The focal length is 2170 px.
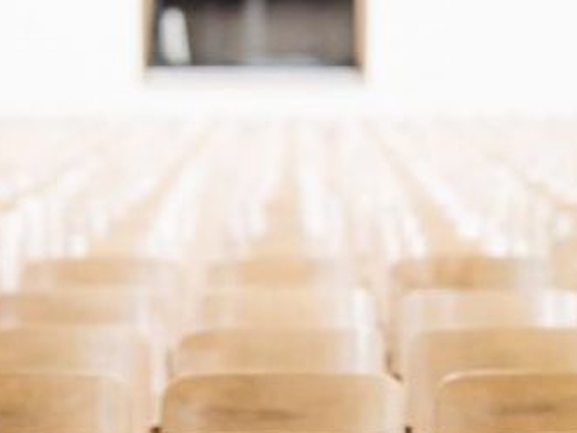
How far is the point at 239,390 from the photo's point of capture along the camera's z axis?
3922 mm

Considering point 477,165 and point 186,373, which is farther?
point 477,165

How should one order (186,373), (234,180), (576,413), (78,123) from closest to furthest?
(576,413), (186,373), (234,180), (78,123)

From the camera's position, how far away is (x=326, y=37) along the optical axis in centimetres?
1816

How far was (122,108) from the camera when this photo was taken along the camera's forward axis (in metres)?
17.9

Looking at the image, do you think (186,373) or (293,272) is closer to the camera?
(186,373)

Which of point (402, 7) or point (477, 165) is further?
point (402, 7)

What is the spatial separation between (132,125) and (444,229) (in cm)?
899

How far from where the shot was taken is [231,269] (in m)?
6.00

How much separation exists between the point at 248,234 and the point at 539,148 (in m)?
5.48

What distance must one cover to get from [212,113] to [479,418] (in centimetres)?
1418

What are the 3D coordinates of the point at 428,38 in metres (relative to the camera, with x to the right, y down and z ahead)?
(1.15, -1.46, 17.91)

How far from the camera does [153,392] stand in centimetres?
486

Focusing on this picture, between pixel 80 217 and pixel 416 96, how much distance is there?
32.3 ft

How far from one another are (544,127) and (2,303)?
10.4 meters

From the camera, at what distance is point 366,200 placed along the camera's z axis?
901cm

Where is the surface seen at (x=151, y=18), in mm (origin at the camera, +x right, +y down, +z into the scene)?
(-1130, -1635, 17957)

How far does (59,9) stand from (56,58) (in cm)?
40

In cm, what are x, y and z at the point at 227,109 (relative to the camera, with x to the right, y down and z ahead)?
(-50, -88, 1796)

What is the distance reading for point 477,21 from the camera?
58.7 ft

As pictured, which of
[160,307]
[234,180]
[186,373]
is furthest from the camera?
[234,180]

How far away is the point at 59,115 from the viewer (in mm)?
17707

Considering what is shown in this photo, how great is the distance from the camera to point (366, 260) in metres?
7.05
